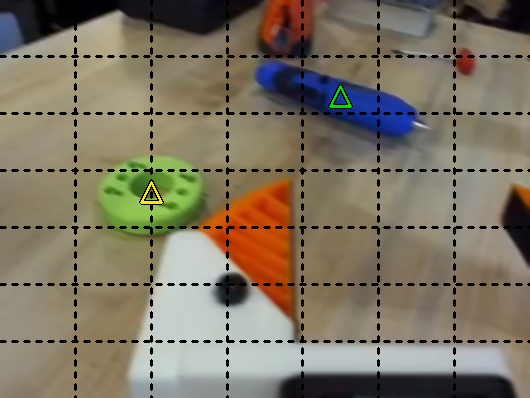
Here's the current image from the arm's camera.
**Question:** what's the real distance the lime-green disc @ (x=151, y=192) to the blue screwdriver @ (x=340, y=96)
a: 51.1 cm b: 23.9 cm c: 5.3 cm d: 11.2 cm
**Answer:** b

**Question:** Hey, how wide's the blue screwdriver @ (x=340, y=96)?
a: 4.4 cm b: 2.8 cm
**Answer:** a

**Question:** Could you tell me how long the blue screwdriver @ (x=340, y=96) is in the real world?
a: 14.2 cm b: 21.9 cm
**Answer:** b

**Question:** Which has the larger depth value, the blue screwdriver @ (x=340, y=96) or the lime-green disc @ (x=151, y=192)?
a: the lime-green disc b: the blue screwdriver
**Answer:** b

